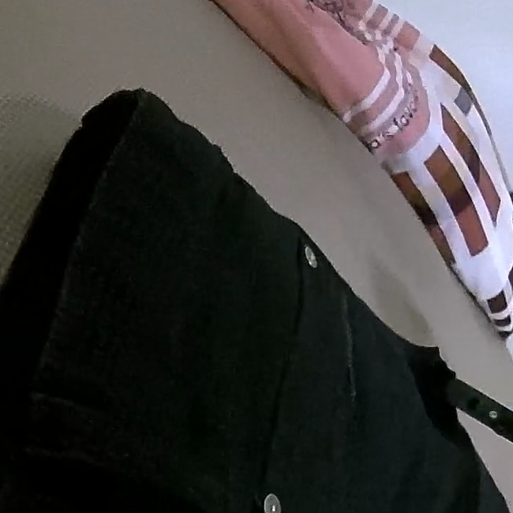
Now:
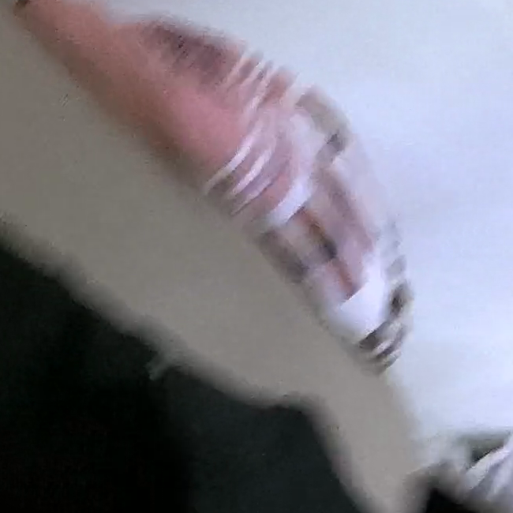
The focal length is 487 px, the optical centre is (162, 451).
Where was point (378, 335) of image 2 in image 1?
[504, 298]
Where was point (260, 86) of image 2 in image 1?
[390, 34]
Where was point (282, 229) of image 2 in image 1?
[417, 171]
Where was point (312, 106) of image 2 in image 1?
[442, 61]
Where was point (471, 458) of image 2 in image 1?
out of view
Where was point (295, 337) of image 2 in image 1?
[425, 283]
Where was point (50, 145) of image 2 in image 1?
[189, 56]
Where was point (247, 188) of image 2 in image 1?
[385, 123]
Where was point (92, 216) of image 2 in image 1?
[233, 124]
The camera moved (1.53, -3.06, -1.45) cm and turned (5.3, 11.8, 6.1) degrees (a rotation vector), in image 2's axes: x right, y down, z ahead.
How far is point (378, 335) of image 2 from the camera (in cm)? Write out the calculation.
Match in image 1: (504, 298)
Lens distortion: too large to triangulate
Depth by eye ≈ 68.9 cm
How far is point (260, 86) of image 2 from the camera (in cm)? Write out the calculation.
Match in image 1: (390, 34)
Lens distortion: too large to triangulate
Depth by eye ≈ 48.2 cm
